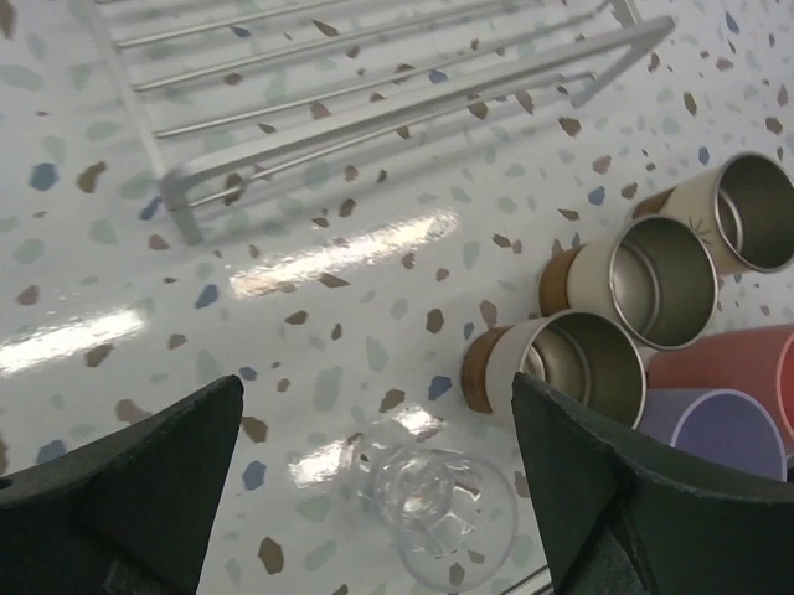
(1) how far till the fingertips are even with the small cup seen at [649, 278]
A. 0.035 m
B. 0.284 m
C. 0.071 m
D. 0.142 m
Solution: D.
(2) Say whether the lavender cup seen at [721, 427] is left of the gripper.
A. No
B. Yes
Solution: A.
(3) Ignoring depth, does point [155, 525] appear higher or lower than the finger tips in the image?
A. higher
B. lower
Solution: B.
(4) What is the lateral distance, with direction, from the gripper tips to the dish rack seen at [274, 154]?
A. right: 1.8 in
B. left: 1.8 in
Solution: B.
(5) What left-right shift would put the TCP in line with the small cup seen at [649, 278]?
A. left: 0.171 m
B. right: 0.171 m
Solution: B.
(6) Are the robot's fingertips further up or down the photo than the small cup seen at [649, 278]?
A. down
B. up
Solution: A.
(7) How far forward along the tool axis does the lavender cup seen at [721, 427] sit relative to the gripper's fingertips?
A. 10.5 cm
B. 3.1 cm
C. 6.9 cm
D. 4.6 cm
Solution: D.
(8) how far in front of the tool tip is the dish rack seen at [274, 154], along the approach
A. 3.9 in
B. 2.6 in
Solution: A.
